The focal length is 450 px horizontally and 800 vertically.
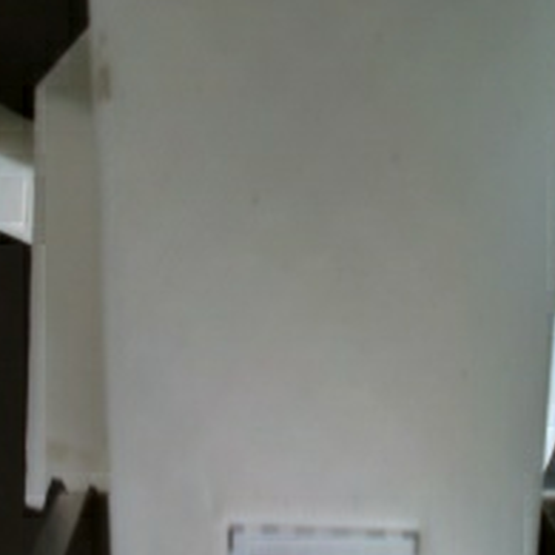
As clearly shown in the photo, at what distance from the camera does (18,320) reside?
0.24m

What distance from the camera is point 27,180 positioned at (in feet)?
0.64

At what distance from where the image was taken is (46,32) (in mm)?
207

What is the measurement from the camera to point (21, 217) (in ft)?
0.65

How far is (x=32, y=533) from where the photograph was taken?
0.28m

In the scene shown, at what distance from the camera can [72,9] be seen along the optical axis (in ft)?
0.67

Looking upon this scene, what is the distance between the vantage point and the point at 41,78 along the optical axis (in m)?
0.21

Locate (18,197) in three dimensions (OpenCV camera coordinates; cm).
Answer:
(-11.2, -1.9, 19.5)

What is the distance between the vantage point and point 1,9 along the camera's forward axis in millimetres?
204

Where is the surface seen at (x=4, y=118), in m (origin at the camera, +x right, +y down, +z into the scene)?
(-0.126, -0.041, 0.208)

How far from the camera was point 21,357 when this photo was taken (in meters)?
0.25

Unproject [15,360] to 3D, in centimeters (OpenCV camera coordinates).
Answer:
(-14.4, 2.6, 24.8)
